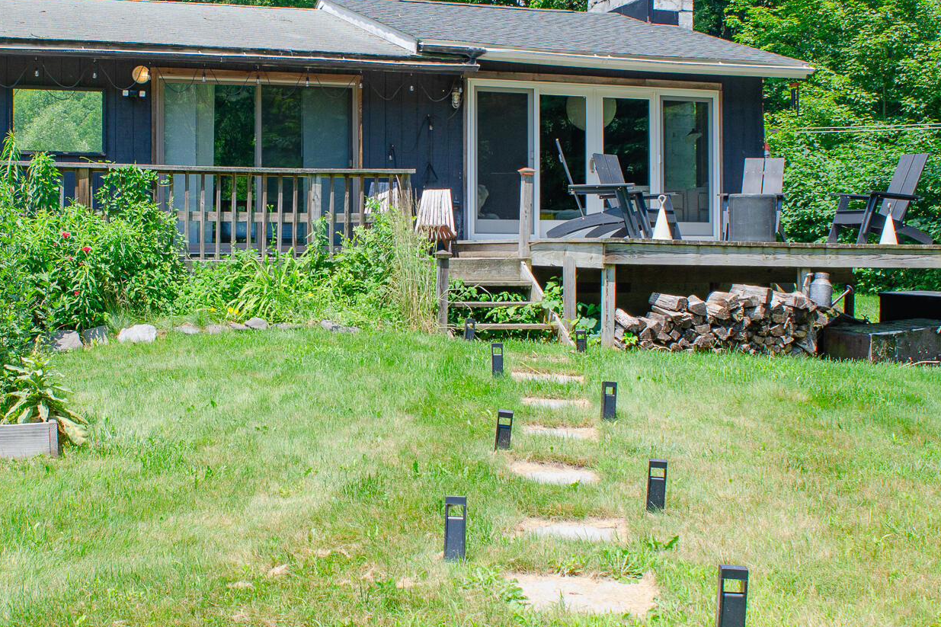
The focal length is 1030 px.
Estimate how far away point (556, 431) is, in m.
5.145
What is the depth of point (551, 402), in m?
5.773
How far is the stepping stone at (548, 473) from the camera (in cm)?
446.1
